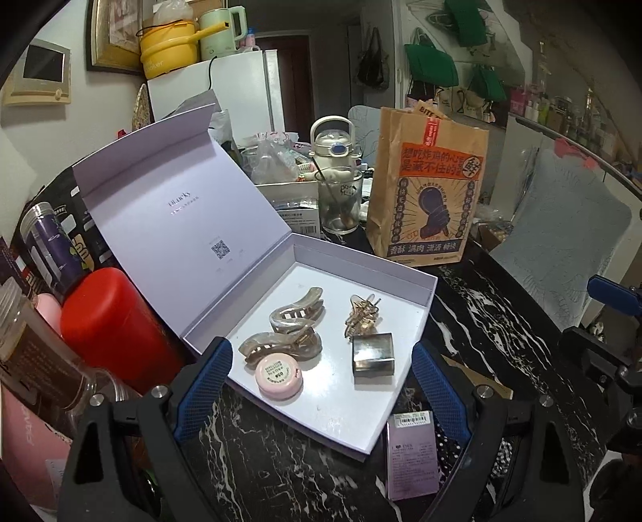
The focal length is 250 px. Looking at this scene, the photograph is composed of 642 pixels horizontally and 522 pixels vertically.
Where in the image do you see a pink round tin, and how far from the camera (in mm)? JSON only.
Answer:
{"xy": [279, 375], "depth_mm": 238}

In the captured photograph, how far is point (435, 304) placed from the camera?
324 millimetres

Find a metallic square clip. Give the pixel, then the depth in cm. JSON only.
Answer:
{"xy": [373, 353], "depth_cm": 23.9}

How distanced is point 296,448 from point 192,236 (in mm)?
267

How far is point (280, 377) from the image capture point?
23.6 centimetres

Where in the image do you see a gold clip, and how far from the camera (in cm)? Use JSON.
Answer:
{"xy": [361, 317], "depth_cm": 28.2}

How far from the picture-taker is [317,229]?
42.2cm

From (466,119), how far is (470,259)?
2.157 metres

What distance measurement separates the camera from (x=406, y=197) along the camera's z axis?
11.85 inches

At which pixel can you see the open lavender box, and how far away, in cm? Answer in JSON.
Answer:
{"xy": [417, 299], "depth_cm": 31.8}

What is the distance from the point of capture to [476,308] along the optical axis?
1.019 ft

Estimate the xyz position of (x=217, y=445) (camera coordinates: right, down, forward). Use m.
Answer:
(-0.109, 0.185, 0.198)

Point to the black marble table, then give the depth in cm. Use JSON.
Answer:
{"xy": [493, 317], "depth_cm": 29.5}

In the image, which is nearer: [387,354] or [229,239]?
[387,354]

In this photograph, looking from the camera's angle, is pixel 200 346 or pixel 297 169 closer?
pixel 200 346

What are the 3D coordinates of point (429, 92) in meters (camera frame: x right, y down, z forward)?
(0.852, -1.400, 1.403)

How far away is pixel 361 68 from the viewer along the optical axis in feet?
5.252

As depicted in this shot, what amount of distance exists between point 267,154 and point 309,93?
11.845ft

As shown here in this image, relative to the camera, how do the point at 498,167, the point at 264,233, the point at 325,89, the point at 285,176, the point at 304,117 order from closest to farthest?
the point at 264,233
the point at 285,176
the point at 498,167
the point at 325,89
the point at 304,117

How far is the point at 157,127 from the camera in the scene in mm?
224

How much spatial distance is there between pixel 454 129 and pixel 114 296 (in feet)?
1.347

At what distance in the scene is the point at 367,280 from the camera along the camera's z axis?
1.140 ft
